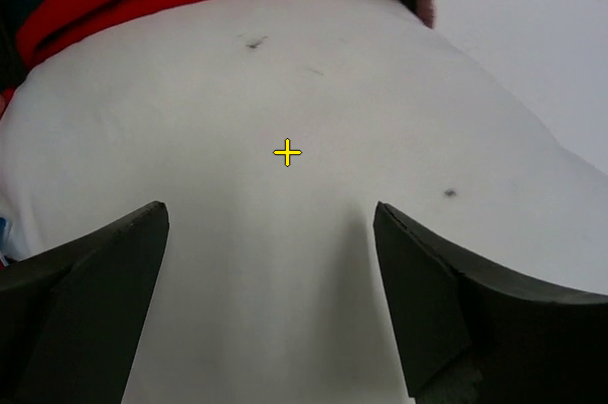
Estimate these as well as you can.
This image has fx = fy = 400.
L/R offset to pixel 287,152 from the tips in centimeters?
right by 0.6 cm
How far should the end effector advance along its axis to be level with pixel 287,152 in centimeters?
3.4 cm
